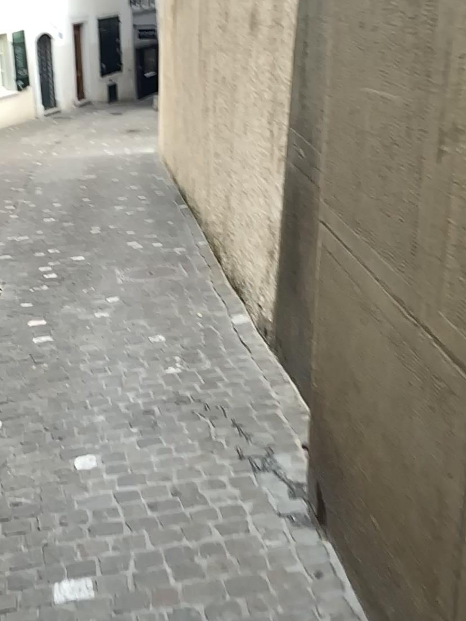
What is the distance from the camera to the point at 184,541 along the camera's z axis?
279cm

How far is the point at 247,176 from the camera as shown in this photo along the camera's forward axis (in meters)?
4.86

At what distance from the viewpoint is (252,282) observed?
4872mm

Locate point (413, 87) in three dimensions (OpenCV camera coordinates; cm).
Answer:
(37, -46, 185)

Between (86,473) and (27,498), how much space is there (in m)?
0.25

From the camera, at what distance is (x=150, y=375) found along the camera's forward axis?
4.26 m

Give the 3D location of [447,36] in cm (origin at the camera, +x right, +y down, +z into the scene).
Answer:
(39, -50, 166)

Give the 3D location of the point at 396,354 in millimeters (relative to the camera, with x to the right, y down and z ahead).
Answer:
(366, 98, 2057)

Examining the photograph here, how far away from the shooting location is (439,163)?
1.75 meters

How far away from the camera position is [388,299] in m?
2.10

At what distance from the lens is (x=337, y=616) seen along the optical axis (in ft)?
7.84

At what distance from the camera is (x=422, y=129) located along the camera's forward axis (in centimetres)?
182

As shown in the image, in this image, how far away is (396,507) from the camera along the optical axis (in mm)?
2108
